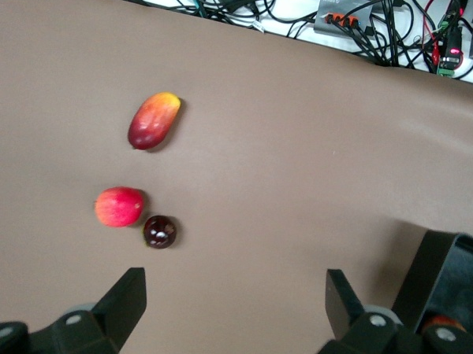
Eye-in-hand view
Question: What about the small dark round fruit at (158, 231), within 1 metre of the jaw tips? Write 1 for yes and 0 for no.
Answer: 1

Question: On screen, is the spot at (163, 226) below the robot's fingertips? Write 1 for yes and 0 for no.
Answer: 0

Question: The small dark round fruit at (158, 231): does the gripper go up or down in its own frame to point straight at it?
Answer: down

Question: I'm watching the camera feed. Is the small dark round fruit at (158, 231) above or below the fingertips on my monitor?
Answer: above

